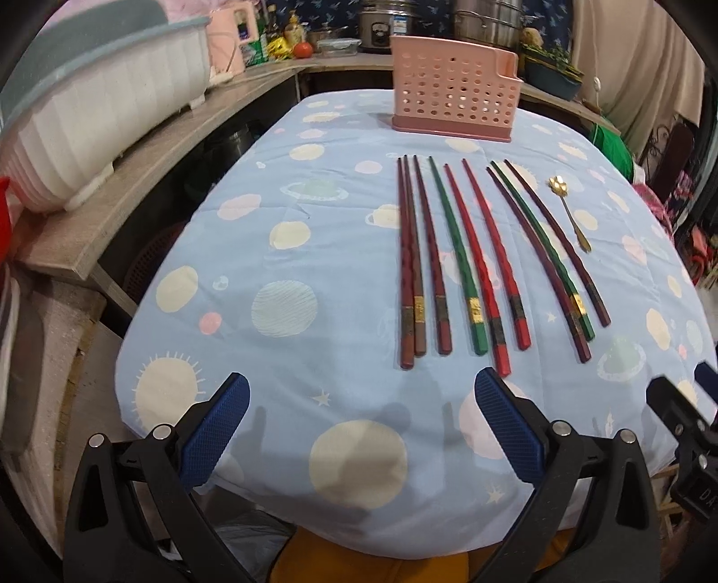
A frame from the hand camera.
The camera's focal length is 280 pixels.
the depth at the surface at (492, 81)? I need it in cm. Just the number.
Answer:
26.1
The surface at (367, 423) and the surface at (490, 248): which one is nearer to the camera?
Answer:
surface at (367, 423)
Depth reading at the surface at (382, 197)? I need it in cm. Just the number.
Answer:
25.1
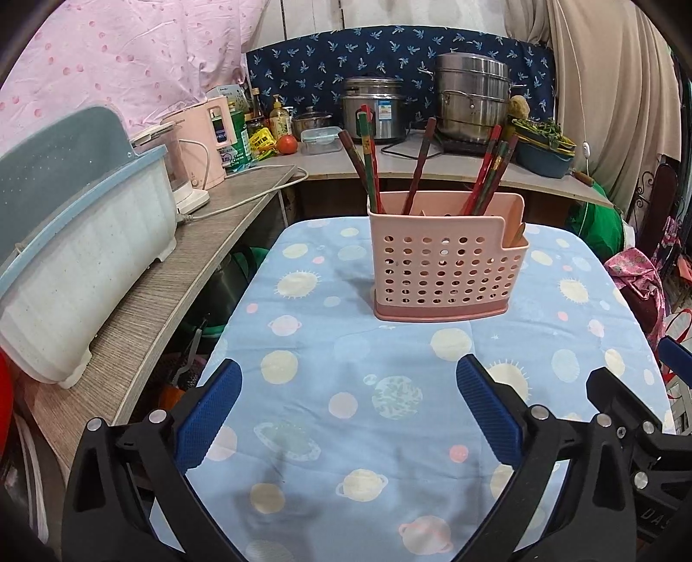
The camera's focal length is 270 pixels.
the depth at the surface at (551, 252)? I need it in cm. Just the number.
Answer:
40.1
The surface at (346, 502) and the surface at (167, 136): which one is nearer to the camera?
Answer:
surface at (346, 502)
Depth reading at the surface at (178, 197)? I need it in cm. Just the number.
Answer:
50.2
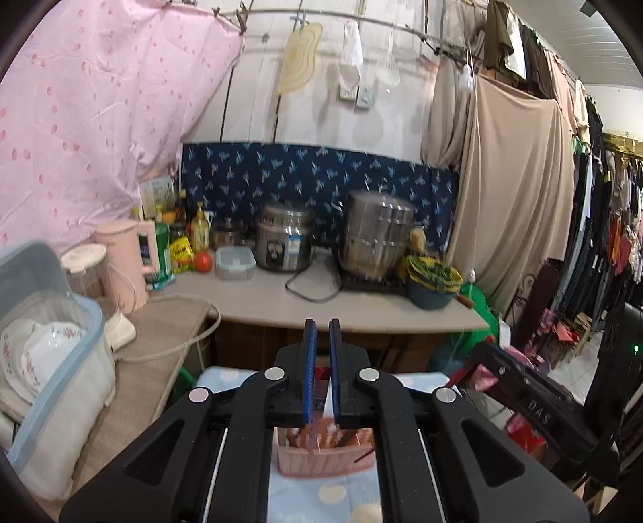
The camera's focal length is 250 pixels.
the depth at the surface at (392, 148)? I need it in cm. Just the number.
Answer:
122.2
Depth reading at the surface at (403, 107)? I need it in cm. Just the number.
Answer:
113.2
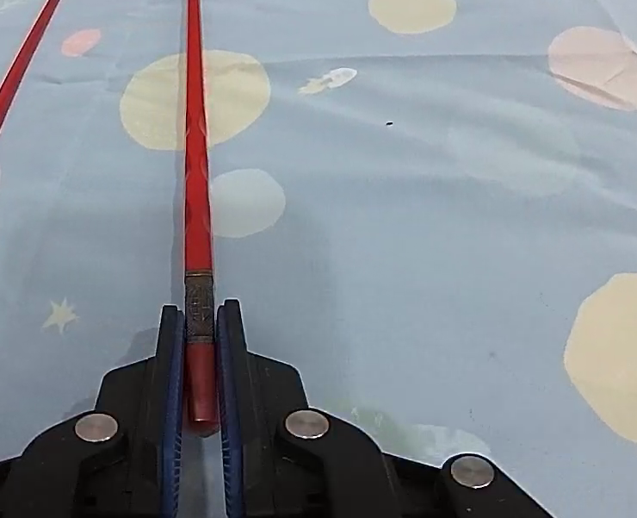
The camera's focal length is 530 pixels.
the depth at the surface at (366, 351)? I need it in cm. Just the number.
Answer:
12.8
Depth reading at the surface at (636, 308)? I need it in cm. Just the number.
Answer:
12.7
